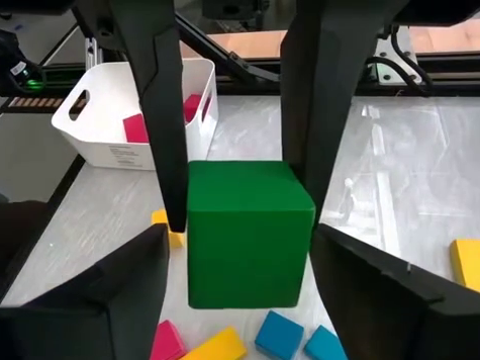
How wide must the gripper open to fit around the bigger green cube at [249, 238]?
That'd be about 2.9 centimeters.
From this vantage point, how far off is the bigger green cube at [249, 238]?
The bigger green cube at [249, 238] sits about 7.7 centimeters away.
